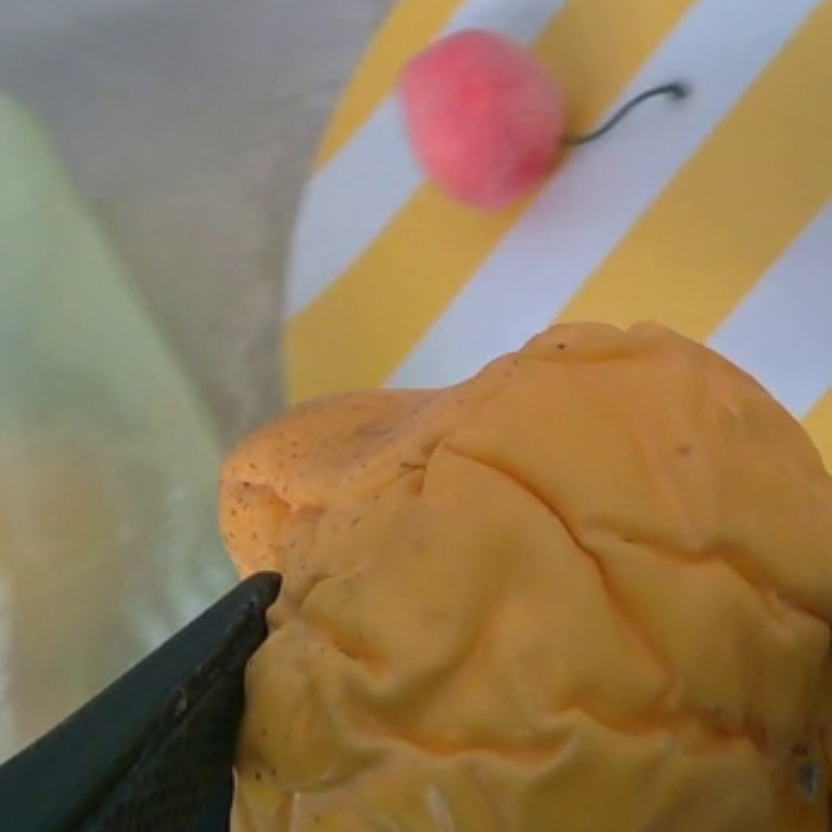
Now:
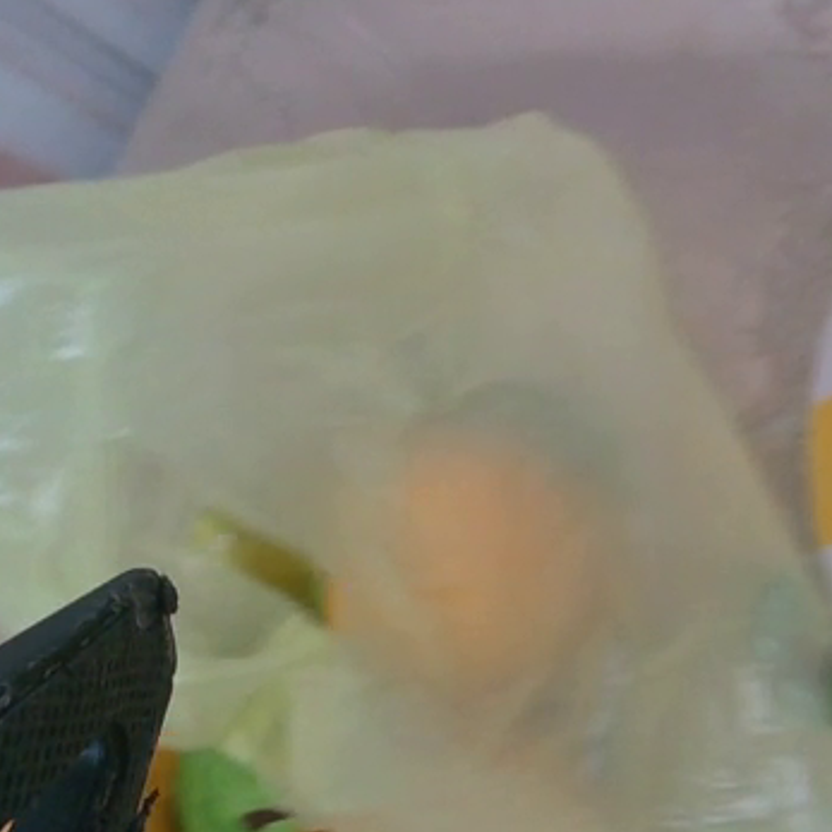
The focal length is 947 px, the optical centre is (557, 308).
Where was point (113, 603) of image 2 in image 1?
on the gripper
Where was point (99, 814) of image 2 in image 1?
on the gripper
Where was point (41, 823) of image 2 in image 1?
on the gripper
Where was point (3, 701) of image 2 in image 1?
on the gripper
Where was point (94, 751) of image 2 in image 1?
on the gripper
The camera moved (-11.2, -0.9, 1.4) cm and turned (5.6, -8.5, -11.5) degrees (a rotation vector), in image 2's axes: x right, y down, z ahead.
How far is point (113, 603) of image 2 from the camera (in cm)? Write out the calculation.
Same point in image 1: it moves with the camera, so can't triangulate
Estimated depth ≈ 8.1 cm
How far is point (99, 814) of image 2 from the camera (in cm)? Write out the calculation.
Same point in image 1: it moves with the camera, so can't triangulate
Estimated depth ≈ 8.0 cm
